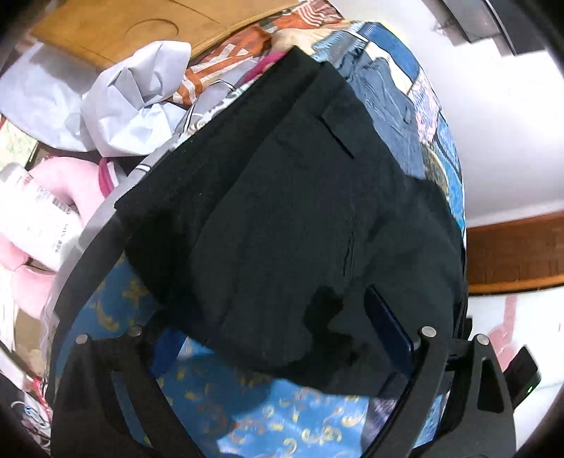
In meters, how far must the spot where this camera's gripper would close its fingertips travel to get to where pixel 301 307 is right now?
0.025

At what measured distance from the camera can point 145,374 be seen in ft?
0.137

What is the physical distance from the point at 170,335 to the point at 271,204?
0.079m

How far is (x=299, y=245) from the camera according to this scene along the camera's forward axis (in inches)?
4.53

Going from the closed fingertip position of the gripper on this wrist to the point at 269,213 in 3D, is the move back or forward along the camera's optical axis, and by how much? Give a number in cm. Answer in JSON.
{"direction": "back", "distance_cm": 2.1}

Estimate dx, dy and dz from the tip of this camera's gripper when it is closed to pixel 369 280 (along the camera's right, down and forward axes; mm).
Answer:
(59, 1, 5)

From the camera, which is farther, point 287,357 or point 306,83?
point 306,83

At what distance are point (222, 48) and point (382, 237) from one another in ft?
1.126

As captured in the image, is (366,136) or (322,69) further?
(366,136)

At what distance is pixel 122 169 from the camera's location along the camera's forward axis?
17.7 cm

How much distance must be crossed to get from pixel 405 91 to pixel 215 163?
1.903 feet

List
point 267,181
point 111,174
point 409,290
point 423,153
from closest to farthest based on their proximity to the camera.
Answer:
1. point 267,181
2. point 409,290
3. point 111,174
4. point 423,153

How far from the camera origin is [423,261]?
158 millimetres

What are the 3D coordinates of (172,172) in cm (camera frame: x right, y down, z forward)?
(-5.0, -2.5, 8.7)

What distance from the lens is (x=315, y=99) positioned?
0.125 metres

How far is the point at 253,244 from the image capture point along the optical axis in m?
0.105

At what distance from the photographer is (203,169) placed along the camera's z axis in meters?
0.094

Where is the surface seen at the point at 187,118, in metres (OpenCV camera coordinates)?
(-0.108, -0.123, 0.204)

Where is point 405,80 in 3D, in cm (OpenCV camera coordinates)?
(32.9, -39.5, 41.1)

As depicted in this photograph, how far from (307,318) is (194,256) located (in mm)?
67

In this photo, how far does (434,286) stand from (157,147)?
30.3cm

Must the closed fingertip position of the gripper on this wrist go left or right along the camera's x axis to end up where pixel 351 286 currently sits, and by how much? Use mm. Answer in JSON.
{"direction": "right", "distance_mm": 44}

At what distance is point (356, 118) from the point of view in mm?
150

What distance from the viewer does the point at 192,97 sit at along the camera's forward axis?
0.226 meters

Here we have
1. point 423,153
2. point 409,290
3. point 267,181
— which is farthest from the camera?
point 423,153

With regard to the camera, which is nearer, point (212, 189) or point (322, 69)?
point (212, 189)

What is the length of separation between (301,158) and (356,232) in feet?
0.202
